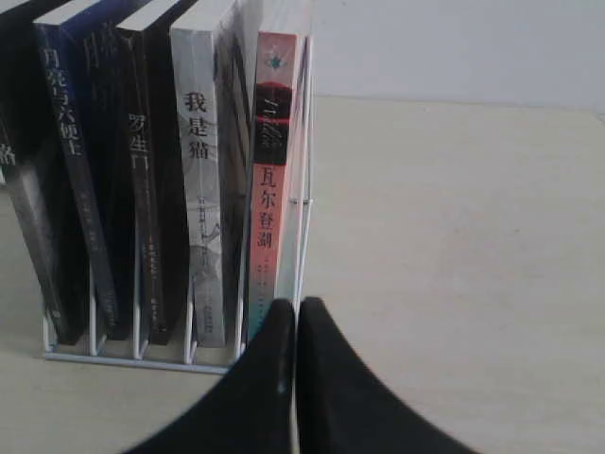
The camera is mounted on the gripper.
1. Locate a red-orange book with one point.
column 269, row 170
